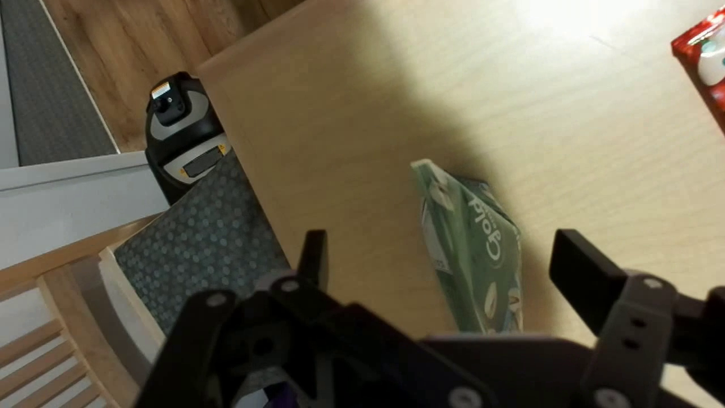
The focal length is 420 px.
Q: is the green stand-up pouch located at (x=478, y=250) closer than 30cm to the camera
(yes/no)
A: yes
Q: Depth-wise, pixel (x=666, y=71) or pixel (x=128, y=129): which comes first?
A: pixel (x=666, y=71)
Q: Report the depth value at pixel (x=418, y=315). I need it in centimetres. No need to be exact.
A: 36cm
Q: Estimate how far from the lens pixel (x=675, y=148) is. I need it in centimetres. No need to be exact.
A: 29cm
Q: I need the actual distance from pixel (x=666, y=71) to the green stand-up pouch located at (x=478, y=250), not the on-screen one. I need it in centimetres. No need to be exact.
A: 20cm
